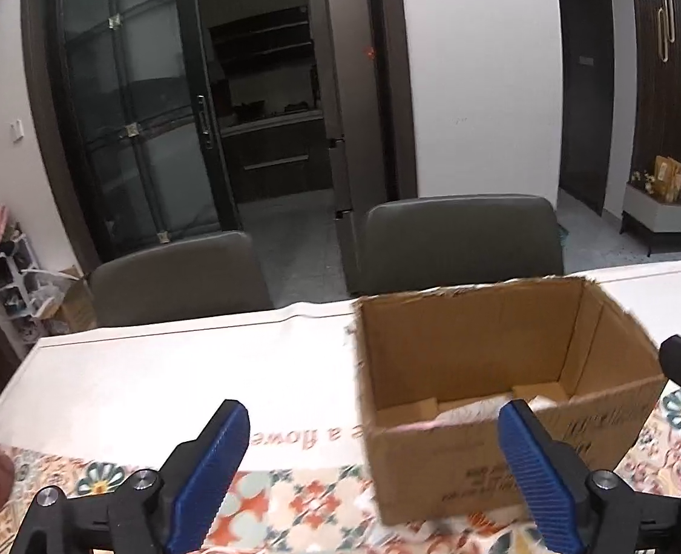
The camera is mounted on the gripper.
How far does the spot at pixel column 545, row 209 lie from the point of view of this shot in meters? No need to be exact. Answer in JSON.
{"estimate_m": 0.60}
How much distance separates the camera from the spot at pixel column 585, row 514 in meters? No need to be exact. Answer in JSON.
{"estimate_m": 0.05}
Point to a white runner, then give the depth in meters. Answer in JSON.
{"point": [166, 373], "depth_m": 0.50}
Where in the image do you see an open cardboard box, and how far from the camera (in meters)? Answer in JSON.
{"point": [499, 373], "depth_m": 0.36}
